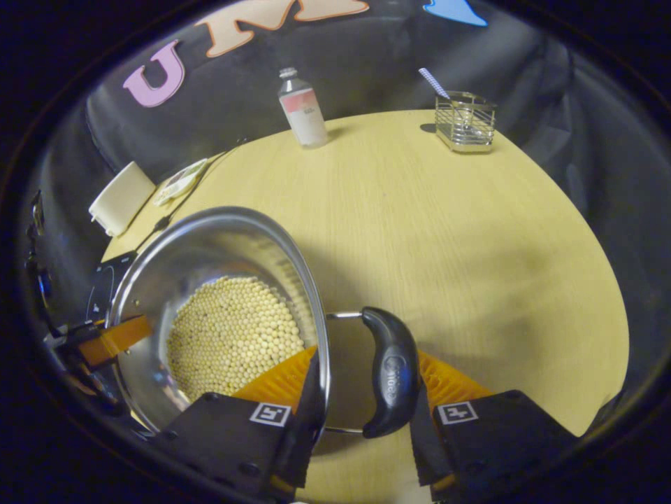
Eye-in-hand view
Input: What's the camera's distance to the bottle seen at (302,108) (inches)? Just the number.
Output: 12.1
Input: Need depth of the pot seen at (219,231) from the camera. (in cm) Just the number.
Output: 18.9
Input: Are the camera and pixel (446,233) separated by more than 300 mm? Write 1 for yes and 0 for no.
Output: 0
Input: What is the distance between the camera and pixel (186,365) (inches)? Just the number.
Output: 7.1
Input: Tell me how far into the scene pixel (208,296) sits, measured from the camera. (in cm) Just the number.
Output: 22.6
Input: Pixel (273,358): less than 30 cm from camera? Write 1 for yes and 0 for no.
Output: 1
